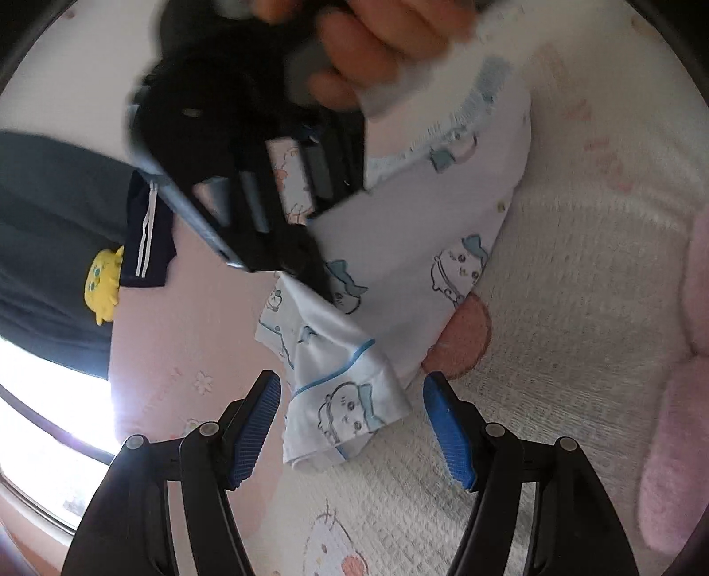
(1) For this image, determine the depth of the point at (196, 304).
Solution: Approximately 0.441m
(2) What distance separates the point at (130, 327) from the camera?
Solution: Approximately 0.415m
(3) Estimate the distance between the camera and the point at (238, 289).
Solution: Approximately 0.448m
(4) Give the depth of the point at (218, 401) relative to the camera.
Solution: Approximately 0.447m
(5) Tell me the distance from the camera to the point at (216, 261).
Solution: Approximately 0.445m
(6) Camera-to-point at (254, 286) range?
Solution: Approximately 0.450m
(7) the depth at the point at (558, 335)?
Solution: Approximately 0.116m
